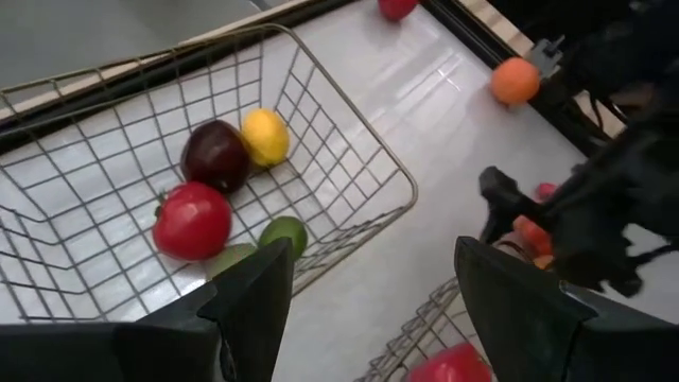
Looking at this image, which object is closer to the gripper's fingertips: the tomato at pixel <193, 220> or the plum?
the tomato
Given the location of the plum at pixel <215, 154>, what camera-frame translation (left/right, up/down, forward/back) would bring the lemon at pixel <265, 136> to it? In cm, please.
left 3.7 cm, then down 2.4 cm, then back 4.5 cm
